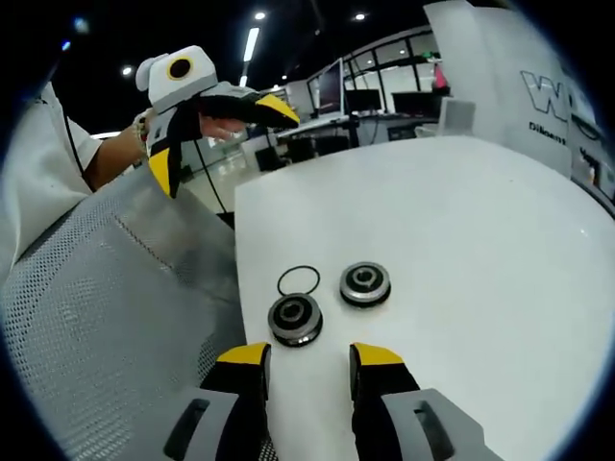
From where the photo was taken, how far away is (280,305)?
15.7cm

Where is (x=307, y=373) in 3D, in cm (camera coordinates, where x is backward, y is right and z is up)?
(-12.5, -0.2, -9.3)

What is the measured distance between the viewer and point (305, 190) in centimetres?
40.0

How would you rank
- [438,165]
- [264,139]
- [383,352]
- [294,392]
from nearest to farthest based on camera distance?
[383,352] < [294,392] < [438,165] < [264,139]

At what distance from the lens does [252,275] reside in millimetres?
225

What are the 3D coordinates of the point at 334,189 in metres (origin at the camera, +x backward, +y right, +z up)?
(-0.370, 0.046, 0.102)

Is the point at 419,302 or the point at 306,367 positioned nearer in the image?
the point at 306,367

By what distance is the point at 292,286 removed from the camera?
198 millimetres

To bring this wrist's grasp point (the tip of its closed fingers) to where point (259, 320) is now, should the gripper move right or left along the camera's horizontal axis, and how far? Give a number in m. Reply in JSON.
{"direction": "left", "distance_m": 0.050}

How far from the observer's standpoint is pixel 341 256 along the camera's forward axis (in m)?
0.217

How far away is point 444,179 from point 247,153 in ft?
12.431

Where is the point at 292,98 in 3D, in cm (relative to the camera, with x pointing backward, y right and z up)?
(-406.7, -43.6, 359.0)

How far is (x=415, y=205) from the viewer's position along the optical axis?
0.270m

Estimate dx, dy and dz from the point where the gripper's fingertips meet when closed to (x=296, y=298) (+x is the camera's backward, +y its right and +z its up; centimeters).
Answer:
(-3.5, -1.5, 1.8)

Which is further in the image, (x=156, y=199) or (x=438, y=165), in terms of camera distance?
(x=438, y=165)

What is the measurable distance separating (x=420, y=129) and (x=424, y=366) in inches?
71.99

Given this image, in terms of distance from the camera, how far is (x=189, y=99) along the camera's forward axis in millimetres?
152

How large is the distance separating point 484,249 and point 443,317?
113 millimetres

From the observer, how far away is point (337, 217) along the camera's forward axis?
285 millimetres

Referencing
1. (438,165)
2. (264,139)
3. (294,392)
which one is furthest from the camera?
(264,139)

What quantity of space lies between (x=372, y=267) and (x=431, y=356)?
0.090 metres

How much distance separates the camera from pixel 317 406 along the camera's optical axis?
0.336ft

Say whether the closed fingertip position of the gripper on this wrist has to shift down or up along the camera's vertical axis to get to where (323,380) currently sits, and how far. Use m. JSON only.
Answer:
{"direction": "down", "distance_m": 0.033}

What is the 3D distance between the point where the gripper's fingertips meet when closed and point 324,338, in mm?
24

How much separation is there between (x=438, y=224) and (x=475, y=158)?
43.4cm

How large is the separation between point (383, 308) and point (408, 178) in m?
0.303

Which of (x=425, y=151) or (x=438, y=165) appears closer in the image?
(x=438, y=165)
